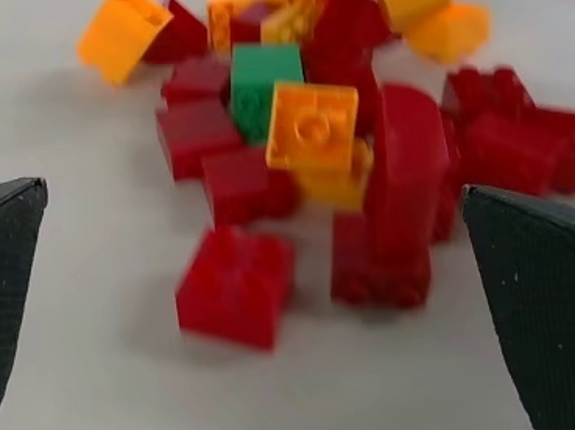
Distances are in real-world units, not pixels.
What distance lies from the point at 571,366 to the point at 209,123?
7.73 inches

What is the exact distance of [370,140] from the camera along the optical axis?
0.823 ft

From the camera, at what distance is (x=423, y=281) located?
0.651ft

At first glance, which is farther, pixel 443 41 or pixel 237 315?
pixel 443 41

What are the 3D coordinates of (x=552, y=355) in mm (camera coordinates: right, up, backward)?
(34, -18, -84)

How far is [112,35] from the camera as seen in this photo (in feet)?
0.971

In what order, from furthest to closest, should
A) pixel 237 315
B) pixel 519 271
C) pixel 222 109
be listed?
1. pixel 222 109
2. pixel 237 315
3. pixel 519 271

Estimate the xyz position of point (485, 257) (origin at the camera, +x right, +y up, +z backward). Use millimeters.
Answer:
(31, -7, -101)

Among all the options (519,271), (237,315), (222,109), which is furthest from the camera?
(222,109)

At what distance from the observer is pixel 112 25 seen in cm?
29.4

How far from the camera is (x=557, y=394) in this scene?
0.275 ft

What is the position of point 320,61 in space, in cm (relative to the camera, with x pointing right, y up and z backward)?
(1.5, 7.3, -29.2)

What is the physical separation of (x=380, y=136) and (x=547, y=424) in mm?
125

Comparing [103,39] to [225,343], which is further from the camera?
[103,39]

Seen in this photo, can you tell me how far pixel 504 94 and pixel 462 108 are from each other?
0.016 metres

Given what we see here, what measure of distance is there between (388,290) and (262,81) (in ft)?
0.347

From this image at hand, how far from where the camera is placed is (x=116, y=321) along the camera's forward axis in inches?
7.74

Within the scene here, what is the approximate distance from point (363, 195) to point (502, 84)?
0.075 metres

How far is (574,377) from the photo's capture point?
3.16 inches

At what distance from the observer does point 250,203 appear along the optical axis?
224 millimetres

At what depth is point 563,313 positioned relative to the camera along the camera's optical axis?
8.2cm

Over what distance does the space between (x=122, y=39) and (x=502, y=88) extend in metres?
0.177

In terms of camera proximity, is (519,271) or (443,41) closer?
(519,271)
